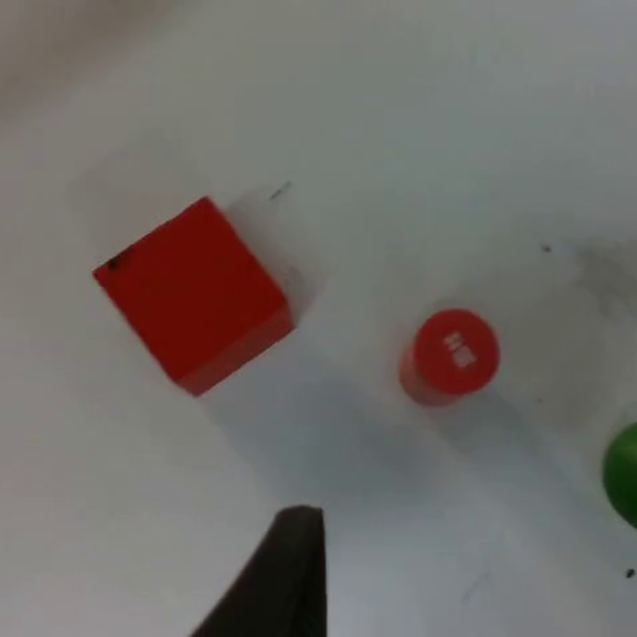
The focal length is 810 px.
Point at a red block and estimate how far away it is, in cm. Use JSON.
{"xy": [190, 285], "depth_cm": 27.1}
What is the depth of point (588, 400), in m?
0.32
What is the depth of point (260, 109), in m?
0.34
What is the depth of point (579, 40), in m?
0.35
